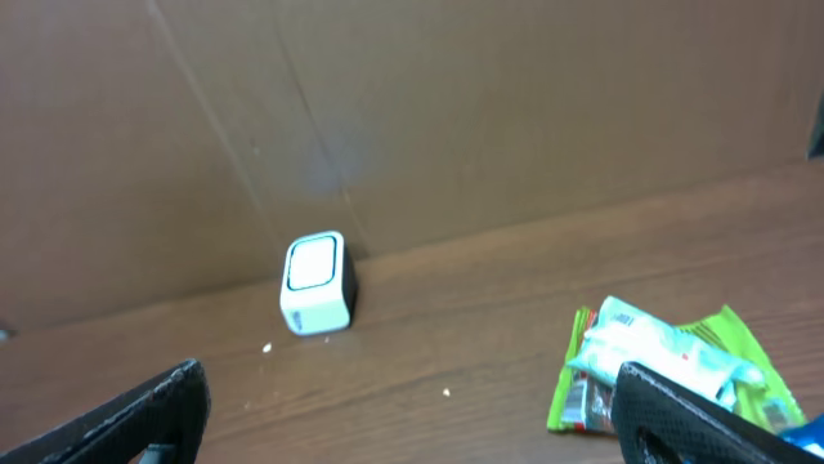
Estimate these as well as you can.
[request] Which way is the pale green packet at (767, 407), left or right of the gripper jaws?
[reply] right
[request] Find the depth of the pale green packet at (767, 407). Use millimetres.
[reply] about 313 mm
